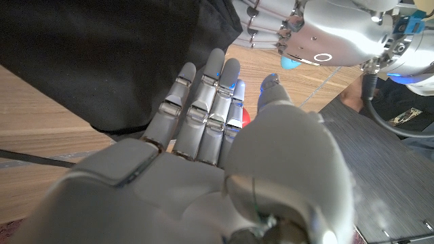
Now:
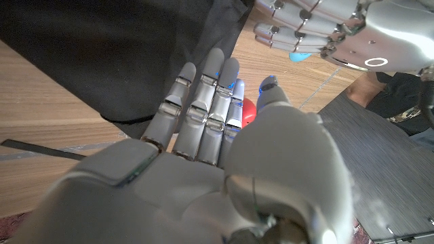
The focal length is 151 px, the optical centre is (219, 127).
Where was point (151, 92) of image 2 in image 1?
[142, 101]
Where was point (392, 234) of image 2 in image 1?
[388, 237]
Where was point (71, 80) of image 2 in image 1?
[59, 91]
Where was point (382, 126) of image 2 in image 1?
[377, 130]
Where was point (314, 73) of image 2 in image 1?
[306, 80]
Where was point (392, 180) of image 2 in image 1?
[387, 183]
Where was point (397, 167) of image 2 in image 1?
[392, 170]
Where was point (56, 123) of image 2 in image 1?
[45, 132]
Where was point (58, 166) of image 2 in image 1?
[48, 174]
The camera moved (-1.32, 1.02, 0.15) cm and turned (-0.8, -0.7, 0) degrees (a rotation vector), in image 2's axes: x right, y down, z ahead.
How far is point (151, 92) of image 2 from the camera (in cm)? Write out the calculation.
In image 1: (142, 101)
Lens distortion: small
Without the rotation = (142, 101) rotated by (0.8, 0.7, 0) degrees = (144, 99)
Shift in x = 144 - 151 = -7 px, too small to triangulate
Depth ≈ 25.8 cm
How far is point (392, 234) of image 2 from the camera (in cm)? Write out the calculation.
In image 1: (388, 237)
Lens distortion: small, but non-square pixels can throw off triangulation
Depth ≈ 140.8 cm
